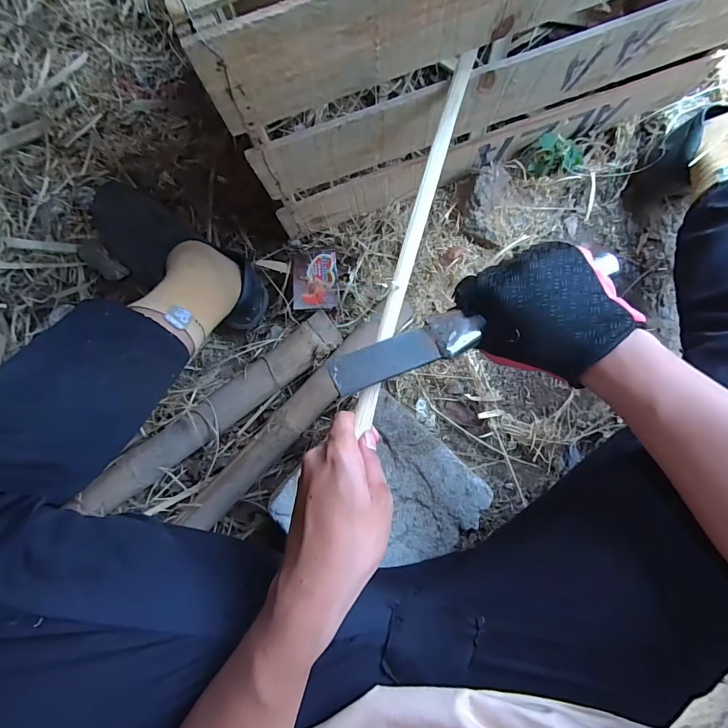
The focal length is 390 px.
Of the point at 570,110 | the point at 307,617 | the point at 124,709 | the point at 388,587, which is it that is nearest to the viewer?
the point at 307,617

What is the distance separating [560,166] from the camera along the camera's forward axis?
535 millimetres

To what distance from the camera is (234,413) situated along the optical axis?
21.22 inches

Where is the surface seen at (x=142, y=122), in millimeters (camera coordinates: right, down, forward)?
(-348, -378, 611)

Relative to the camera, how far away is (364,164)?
449mm

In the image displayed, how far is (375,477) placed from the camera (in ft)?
0.95

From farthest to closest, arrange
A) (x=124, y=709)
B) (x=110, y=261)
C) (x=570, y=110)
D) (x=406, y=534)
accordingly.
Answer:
(x=110, y=261) → (x=570, y=110) → (x=406, y=534) → (x=124, y=709)

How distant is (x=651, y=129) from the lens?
0.57 meters

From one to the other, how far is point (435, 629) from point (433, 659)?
2.0 cm

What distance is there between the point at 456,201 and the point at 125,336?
45.0 cm

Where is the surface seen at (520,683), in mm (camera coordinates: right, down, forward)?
(126, 256, 313)

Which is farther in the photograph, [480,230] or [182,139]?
[182,139]

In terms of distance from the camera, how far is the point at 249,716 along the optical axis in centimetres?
22.7

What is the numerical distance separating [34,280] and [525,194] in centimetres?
74.3

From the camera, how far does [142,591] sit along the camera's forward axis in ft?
0.92

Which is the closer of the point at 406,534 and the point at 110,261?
the point at 406,534

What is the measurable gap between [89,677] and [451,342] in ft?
1.12

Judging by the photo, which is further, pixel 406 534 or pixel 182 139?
pixel 182 139

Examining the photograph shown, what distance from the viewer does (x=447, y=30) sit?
306 mm

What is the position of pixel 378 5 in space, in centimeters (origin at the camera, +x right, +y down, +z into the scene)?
(1.0, -24.5, 26.7)

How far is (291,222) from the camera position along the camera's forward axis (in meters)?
0.53

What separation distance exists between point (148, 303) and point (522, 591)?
473 millimetres

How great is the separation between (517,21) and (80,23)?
672 mm
